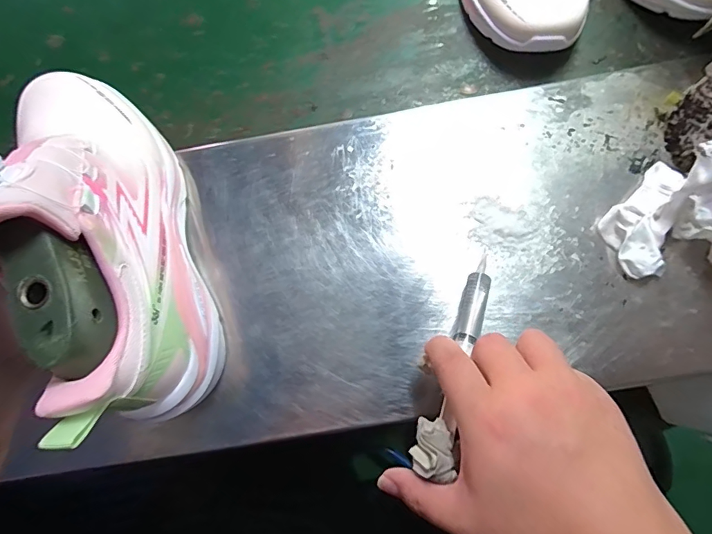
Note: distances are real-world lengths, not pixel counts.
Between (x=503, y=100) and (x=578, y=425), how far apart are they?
25.2 cm

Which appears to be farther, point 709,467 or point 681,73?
point 709,467

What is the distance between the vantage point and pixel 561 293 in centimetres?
32.5

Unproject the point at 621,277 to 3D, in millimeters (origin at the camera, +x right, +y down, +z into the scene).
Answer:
(191, 7, 324)

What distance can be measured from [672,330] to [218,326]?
0.319 meters

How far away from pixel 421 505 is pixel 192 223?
263 mm

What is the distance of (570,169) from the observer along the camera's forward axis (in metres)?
0.344

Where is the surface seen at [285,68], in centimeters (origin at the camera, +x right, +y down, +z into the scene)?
(-6.4, -18.1, 41.3)

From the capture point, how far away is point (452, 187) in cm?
34.9

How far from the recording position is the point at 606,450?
0.214 meters

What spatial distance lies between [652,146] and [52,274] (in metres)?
0.406

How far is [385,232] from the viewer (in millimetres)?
346

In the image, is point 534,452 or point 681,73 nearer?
point 534,452

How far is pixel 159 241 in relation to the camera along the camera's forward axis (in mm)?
301

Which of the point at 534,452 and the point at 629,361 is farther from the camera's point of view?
the point at 629,361

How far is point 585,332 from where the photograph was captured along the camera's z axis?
31.9 cm

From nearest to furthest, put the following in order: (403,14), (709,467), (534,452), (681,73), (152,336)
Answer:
1. (534,452)
2. (152,336)
3. (681,73)
4. (403,14)
5. (709,467)

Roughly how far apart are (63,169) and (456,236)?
258 millimetres

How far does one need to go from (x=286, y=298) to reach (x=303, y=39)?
0.246m

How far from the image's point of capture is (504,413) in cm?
22.6

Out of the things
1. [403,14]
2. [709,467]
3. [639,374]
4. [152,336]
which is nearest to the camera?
[152,336]

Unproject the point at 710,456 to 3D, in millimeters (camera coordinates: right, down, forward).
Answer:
(769, 411, 974)

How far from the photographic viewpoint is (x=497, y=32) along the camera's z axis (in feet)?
1.224
